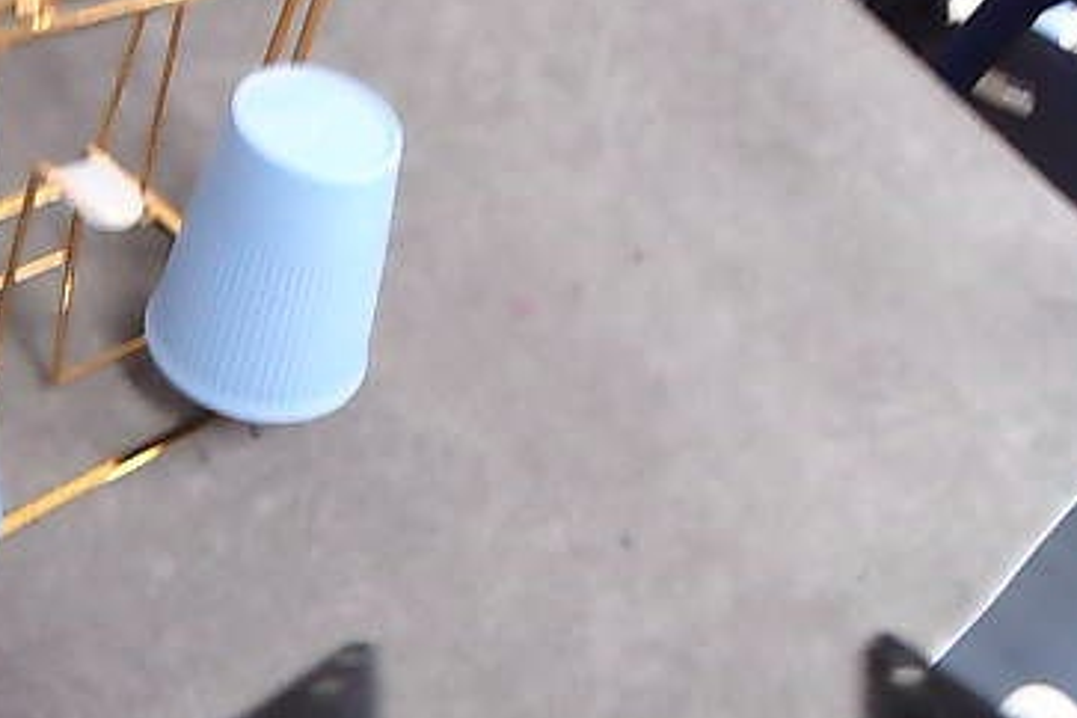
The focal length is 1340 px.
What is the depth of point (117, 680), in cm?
45.9
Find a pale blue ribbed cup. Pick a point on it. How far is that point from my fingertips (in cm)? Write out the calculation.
Where the fingertips would meet: at (617, 683), depth ≈ 13.3 cm
Pale blue ribbed cup: at (262, 304), depth ≈ 47.8 cm
Forward = object depth − fingertip depth = 47.8 − 13.3 = 34.5 cm
Right of the fingertips ≈ -12.6 cm
Down from the fingertips ≈ -6.5 cm
Distance = √(forward² + right² + down²) = √(34.5² + (-12.6)² + (-6.5)²) = 37.3 cm
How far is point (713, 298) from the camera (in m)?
0.722
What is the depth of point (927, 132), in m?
0.930
